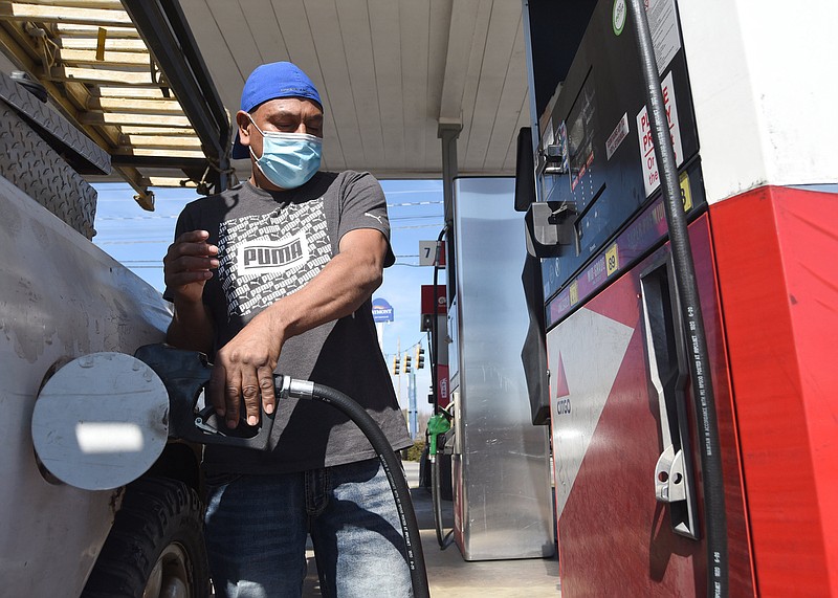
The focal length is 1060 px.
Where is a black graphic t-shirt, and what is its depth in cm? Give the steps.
Location: (318, 353)
Edges: (279, 192), (327, 464)
Span in pixels = √((327 - 279)² + (464 - 192)²) = 276 px
Physical span ≈ 51.6 cm
Distance from the camera = focal length · physical span / span in pixels = 1060 · 51.6 / 276 = 198.2 cm
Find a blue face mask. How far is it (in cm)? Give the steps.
Location: (288, 157)
Edges: (250, 150), (320, 163)
Span in pixels = √((320 - 250)² + (163 - 150)²) = 71 px
Physical span ≈ 13.6 cm
Distance from the camera = focal length · physical span / span in pixels = 1060 · 13.6 / 71 = 203.0 cm
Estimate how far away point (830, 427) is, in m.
1.440
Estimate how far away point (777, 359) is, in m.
1.471
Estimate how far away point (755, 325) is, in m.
1.504
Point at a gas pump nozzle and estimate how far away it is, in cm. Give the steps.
Location: (189, 399)
Edges: (139, 348), (266, 449)
Span in pixels = √((266 - 139)² + (449 - 348)²) = 162 px
Physical span ≈ 26.4 cm
Distance from the camera = focal length · physical span / span in pixels = 1060 · 26.4 / 162 = 172.7 cm
